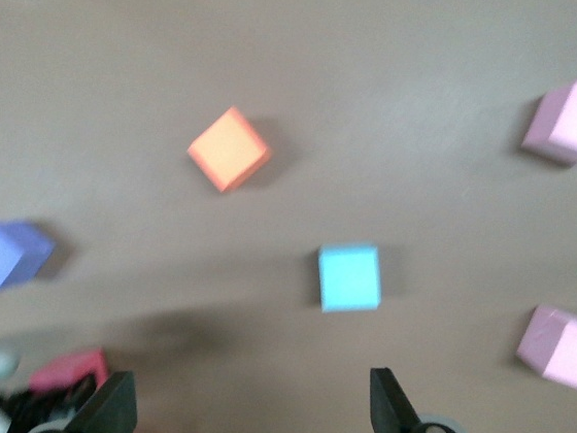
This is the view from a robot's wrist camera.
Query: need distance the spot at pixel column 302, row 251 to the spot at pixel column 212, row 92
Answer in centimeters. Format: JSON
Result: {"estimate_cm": 22.0}
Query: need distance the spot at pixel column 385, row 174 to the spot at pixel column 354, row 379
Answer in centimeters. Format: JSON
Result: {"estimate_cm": 25.4}
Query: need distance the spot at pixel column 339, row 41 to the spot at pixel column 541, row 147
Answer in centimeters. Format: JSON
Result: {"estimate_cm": 25.3}
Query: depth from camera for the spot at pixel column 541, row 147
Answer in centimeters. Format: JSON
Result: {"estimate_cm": 44.1}
